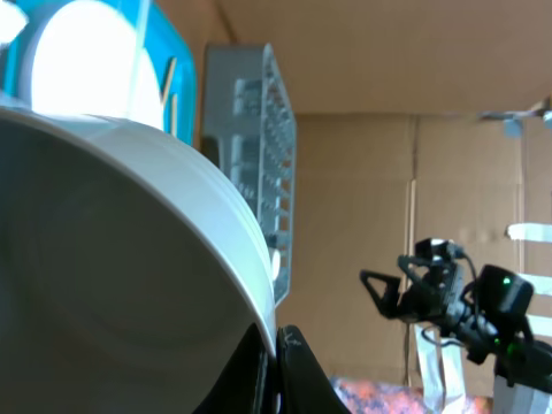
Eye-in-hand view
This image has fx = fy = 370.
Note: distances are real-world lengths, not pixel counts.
Going straight from point (281, 39) to point (69, 255) covers 739 millimetres.
Point (229, 150) lies at roughly 618 millimetres from the camera.
Of point (281, 39) and point (69, 255), the more remote from the camera is point (281, 39).
The distance between the camera and point (431, 109) comes out to 1052 millimetres.
